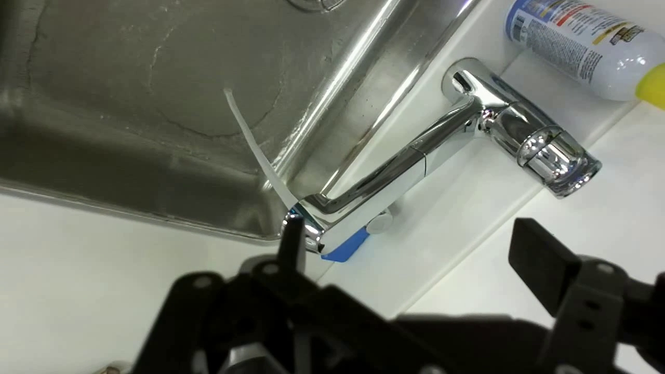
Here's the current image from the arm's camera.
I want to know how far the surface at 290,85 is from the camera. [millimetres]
approximately 573 millimetres
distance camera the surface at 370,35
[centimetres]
approximately 53.7 centimetres
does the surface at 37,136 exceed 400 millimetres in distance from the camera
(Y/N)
Y
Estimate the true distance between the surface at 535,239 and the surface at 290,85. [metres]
approximately 0.486 metres
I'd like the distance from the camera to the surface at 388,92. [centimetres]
approximately 51.6 centimetres
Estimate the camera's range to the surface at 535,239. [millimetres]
approximately 141 millimetres
